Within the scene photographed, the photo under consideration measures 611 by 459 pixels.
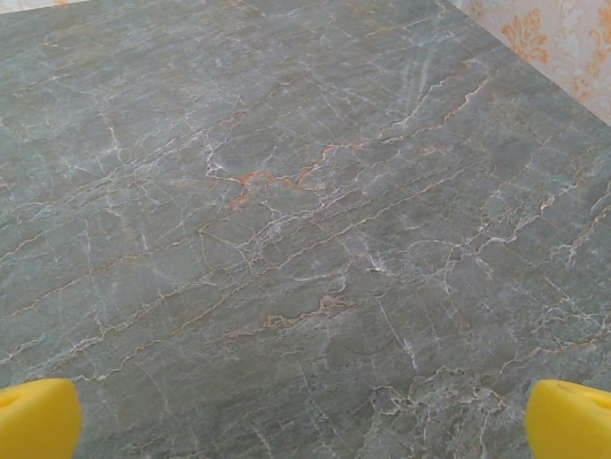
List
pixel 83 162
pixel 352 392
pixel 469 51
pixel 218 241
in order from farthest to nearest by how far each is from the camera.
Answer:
pixel 469 51, pixel 83 162, pixel 218 241, pixel 352 392

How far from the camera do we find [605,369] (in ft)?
0.54

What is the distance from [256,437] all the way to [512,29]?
39.4cm

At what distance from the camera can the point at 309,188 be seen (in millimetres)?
228

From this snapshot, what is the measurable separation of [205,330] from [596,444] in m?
0.14

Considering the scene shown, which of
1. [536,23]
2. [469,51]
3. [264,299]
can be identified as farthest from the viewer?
[536,23]

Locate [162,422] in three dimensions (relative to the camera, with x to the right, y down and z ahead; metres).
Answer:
(-0.050, 0.067, 0.154)

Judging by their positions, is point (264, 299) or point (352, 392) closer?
point (352, 392)

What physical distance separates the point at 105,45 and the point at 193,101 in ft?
0.35

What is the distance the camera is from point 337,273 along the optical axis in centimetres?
19.4

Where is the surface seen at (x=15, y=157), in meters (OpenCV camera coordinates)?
(-0.161, -0.040, 0.246)

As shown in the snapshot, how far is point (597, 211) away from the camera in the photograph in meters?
0.22

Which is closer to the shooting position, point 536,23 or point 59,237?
point 59,237

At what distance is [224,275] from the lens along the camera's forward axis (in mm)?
194

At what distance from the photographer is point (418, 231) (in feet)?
0.69

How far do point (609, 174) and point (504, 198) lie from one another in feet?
0.20

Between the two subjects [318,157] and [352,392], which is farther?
[318,157]

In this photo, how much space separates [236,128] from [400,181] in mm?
100

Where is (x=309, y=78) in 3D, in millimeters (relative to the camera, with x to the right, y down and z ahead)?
(3, -98, 294)

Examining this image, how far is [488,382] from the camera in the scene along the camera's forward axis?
0.16m

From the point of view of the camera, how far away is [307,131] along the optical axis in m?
0.26

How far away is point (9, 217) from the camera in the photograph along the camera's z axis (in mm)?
217

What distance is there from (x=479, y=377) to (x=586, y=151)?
0.507 ft
